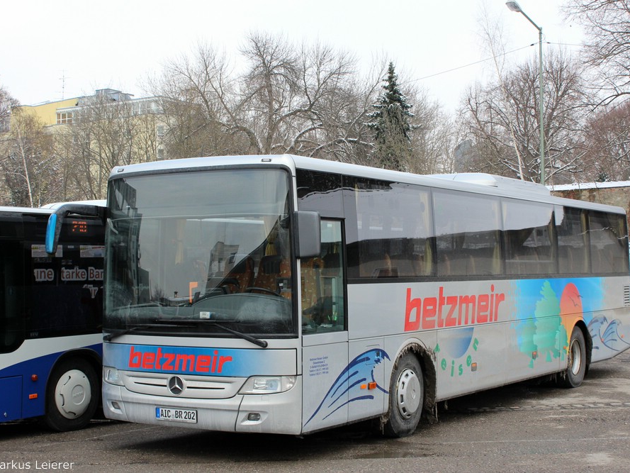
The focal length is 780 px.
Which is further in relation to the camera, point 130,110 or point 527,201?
point 130,110

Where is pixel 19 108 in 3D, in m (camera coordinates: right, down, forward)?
(-20.80, -8.98, 55.12)

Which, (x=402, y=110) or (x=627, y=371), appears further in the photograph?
(x=402, y=110)

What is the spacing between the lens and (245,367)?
726 centimetres

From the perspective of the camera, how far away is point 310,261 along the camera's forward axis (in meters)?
7.55

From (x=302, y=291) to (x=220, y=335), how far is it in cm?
87

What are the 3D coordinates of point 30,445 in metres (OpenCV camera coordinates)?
(-3.18, 2.33, 8.73)

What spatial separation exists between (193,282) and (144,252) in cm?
75

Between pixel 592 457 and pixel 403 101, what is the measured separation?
32754 millimetres

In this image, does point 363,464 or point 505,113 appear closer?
point 363,464

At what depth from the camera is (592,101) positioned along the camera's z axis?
31.1m

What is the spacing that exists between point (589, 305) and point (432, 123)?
2629cm

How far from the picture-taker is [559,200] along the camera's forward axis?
13103 mm

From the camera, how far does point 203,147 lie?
34788mm

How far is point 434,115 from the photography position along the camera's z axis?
39.5 metres

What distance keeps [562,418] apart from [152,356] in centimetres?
565

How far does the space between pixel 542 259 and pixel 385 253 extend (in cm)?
453

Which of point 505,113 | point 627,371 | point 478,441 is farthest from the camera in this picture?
point 505,113

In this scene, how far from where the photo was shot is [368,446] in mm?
8485

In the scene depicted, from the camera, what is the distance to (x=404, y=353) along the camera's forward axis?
8.95 m

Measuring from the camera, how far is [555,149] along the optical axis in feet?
163

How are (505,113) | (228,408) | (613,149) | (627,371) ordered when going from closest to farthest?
1. (228,408)
2. (627,371)
3. (613,149)
4. (505,113)

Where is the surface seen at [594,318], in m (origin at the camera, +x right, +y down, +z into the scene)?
(5.04, 1.48, 14.00)
